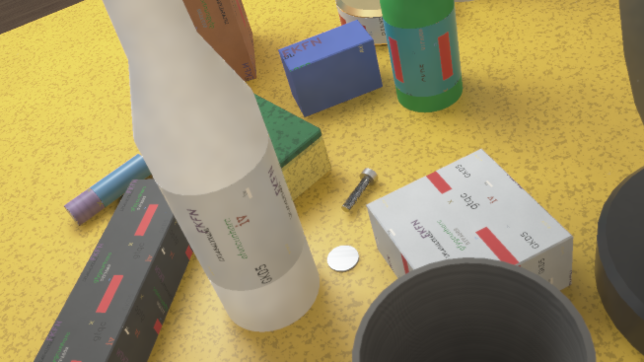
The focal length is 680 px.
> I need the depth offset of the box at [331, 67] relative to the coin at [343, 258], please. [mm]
86 mm
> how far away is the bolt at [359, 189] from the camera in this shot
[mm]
446 mm
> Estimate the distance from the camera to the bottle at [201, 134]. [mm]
295 mm
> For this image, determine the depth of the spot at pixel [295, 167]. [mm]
448 mm
